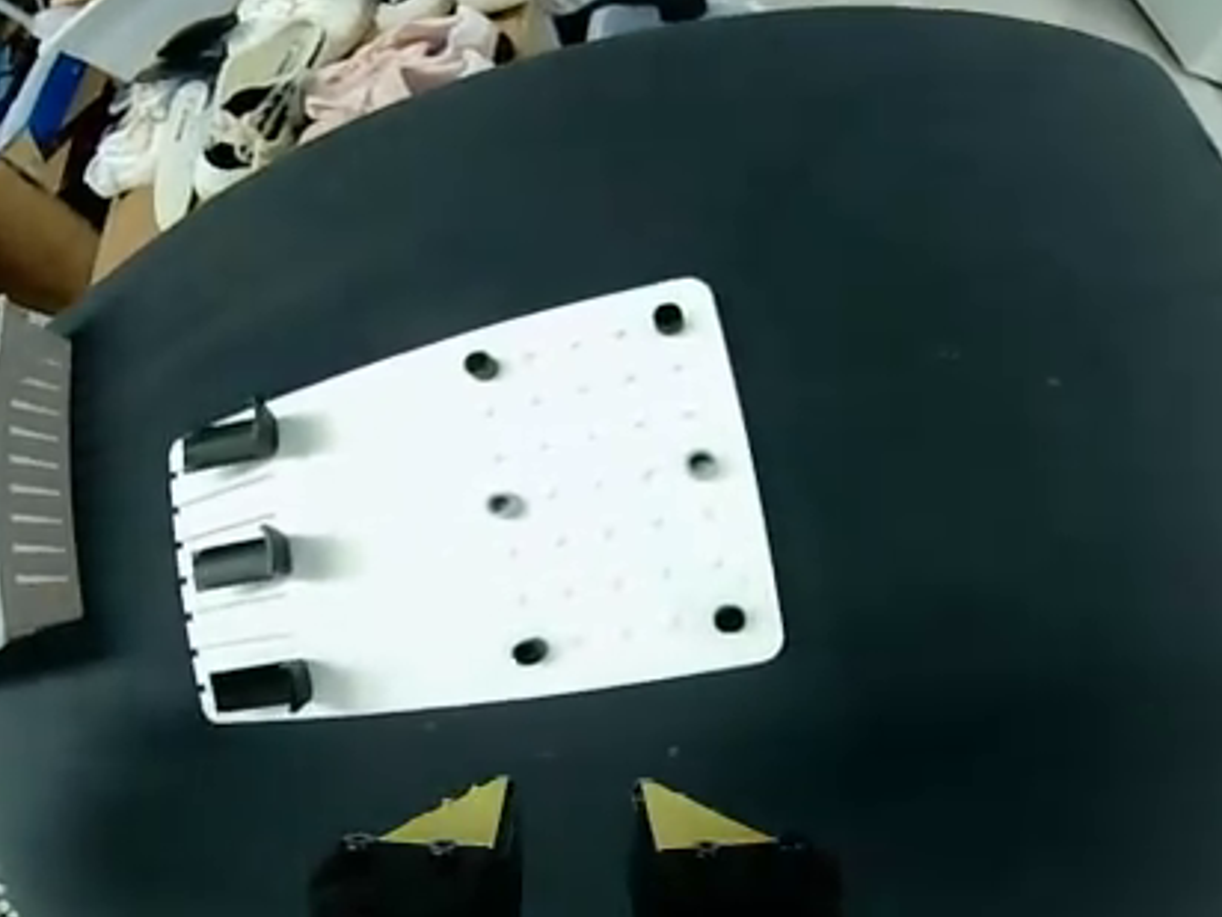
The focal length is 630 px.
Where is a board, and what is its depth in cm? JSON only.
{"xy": [594, 416], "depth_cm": 25.0}
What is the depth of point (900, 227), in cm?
22.8
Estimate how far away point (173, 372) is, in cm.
31.6
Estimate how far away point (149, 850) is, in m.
0.325
